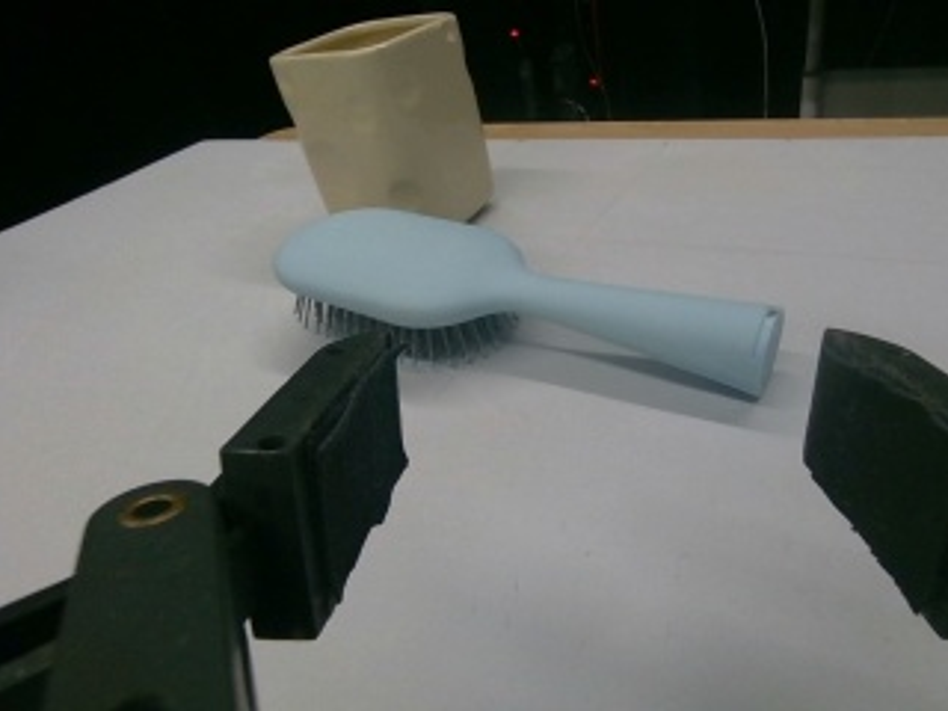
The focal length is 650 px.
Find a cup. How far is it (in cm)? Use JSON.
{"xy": [377, 93], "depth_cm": 30.7}
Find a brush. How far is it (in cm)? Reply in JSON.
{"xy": [413, 274], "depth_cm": 25.1}
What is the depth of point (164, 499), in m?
0.068
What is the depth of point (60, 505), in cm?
23.5
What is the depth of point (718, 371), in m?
0.216
